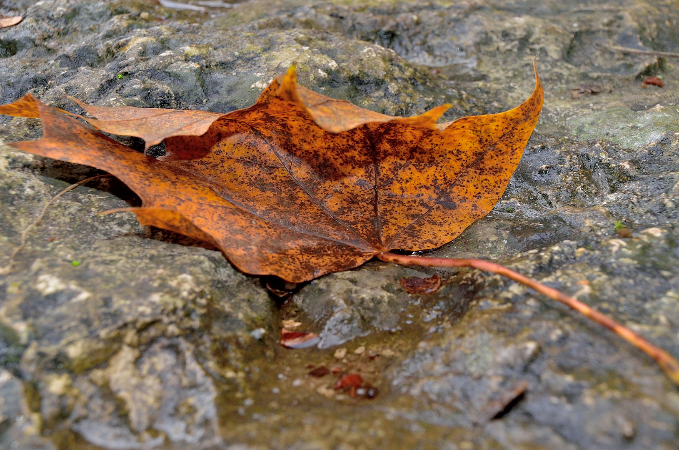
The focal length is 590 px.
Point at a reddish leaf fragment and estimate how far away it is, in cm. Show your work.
Pixel: (421, 284)
Endpoints: (400, 284), (440, 283)
Size in the image = sqrt((440 - 400)^2 + (284 - 283)^2) = 40 px
Real size: about 1.2 cm
Depth = focal length * real size / size in the image = 590 * 1.2 / 40 = 17.7 cm
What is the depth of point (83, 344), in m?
0.145
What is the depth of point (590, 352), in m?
0.141
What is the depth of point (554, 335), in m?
0.145
